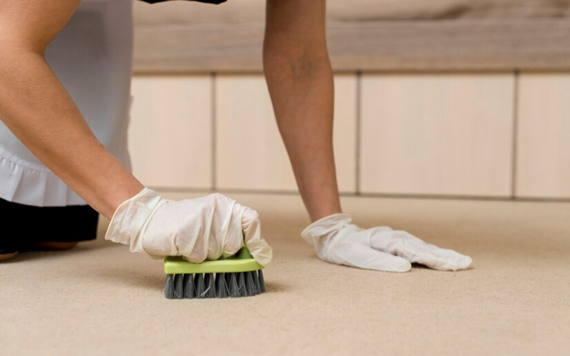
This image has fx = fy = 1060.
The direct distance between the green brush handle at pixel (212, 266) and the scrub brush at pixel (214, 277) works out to 0.03 m.
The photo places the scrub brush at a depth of 1.18 m.
